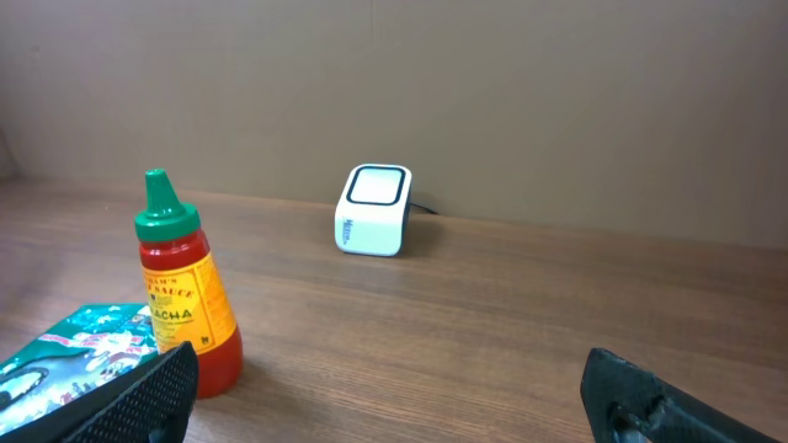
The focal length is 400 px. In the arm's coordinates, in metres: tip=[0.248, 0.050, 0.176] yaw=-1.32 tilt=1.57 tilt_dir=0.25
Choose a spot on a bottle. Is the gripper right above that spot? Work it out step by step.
Bottle: at (192, 315)
Spot straight below the gripper: below the picture
Offset right in the picture ≈ -0.143 m
Offset up in the picture ≈ 0.156 m
Picture right, in the arm's axes = (cos(yaw), sin(yaw)) = (cos(-1.32), sin(-1.32)) = (0.248, -0.969)
Picture up, in the arm's axes = (-sin(yaw), cos(yaw)) = (0.969, 0.248)
Move = offset right × picture right + offset up × picture up = -0.143 × (0.248, -0.969) + 0.156 × (0.969, 0.248) = (0.116, 0.177) m
Goal = tip + move = (0.248, 0.050) + (0.116, 0.177) = (0.364, 0.227) m
Length of the move = √(0.116² + 0.177²) = 0.212 m
Lined up (within 0.02 m)? 0.212 ≥ 0.02, so no
